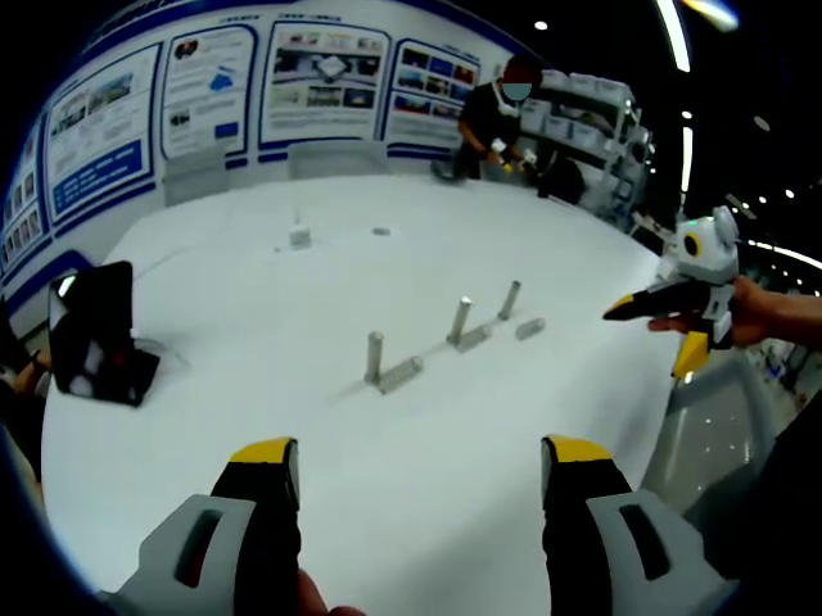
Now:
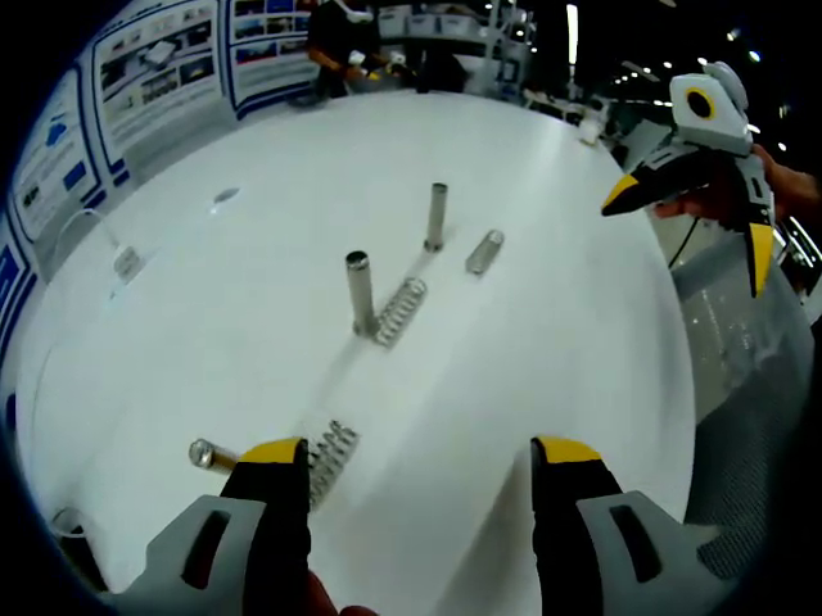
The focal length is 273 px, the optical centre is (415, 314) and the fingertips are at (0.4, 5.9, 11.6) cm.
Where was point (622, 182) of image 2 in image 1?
[623, 299]
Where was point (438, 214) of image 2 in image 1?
[510, 300]
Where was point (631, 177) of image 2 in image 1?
[631, 297]
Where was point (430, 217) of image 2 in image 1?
[506, 300]
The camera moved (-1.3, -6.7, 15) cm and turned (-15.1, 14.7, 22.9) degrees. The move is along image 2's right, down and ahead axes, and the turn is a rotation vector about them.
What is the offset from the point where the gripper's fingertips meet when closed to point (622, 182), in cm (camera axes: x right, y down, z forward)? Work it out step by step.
In image 1: (623, 299)
Lens distortion: significant, but it mostly cancels in the depth
Without the rotation = (623, 299) rotated by (15.1, -14.7, -22.9) degrees = (508, 169)
Parallax in x = 508 - 622 = -114 px
Pixels from centre = 508 - 415 = 93 px
Depth = (focal length * move right - pixels from centre * move ahead) / parallax = (273 * (-1.3) - 93 * 15) / (-114) = (-354.9 - 1395) / (-114) = -1749.9 / (-114) = 15.4 cm
Right of the camera: about 16.8 cm
Down from the camera: about -10.7 cm
Offset = (right, down, depth) - fingertips = (16.8, -10.7, 15.4) - (0.4, 5.9, 11.6) = (16.4, -16.6, 3.8) cm
Would the fingertips close on that exact spot? no
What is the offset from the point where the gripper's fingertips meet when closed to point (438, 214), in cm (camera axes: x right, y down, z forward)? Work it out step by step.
In image 1: (510, 300)
Lens distortion: too large to triangulate
Estimated depth: about 19.4 cm
Right of the camera: about 1.7 cm
Down from the camera: about -7.4 cm
Offset = (right, down, depth) - fingertips = (1.7, -7.4, 19.4) - (0.4, 5.9, 11.6) = (1.3, -13.3, 7.8) cm
Would the fingertips close on that exact spot? no
